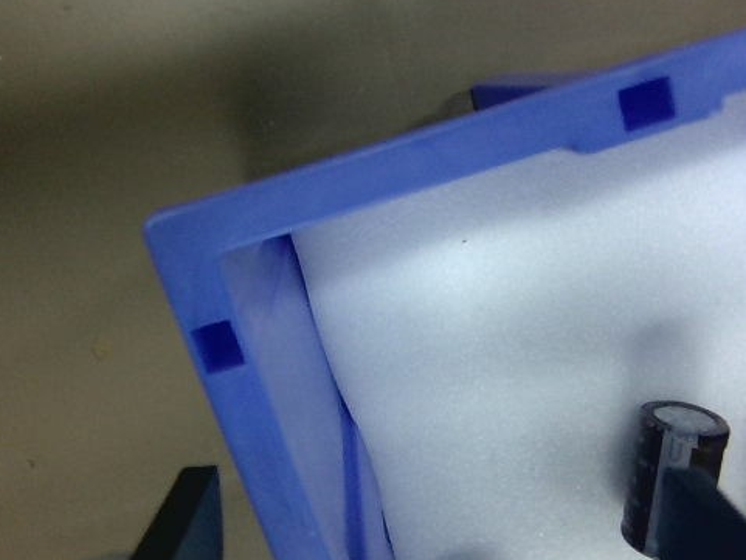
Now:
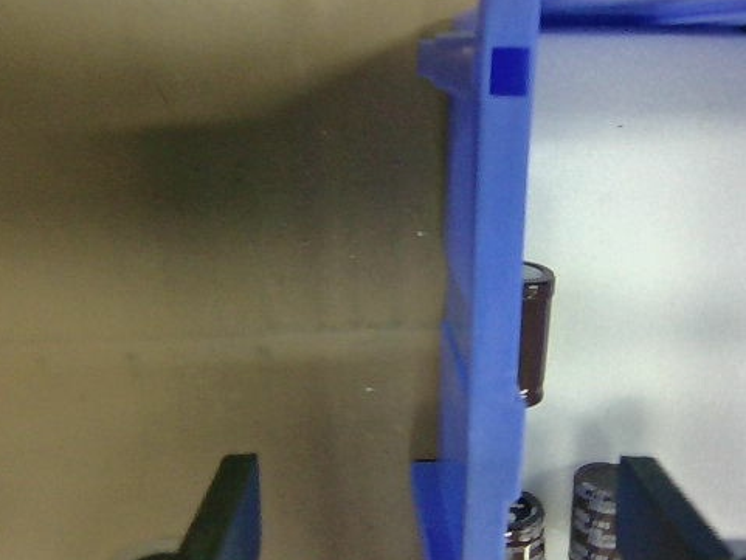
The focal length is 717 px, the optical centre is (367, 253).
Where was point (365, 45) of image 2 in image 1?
out of view
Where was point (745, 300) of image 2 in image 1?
out of view
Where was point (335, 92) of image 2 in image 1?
out of view
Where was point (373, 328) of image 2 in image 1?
out of view
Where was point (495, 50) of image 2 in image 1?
moved
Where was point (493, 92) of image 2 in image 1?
moved
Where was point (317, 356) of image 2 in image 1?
out of view
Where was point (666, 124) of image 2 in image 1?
out of view
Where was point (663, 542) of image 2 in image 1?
on the gripper
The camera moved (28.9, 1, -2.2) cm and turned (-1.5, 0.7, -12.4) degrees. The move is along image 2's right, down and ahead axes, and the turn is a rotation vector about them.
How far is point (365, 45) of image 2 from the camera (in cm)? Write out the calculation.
Match in image 1: out of view, so can't triangulate
Depth by eye ≈ 28.5 cm
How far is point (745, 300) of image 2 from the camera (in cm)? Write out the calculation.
Match in image 1: out of view, so can't triangulate
Depth by eye ≈ 31.3 cm
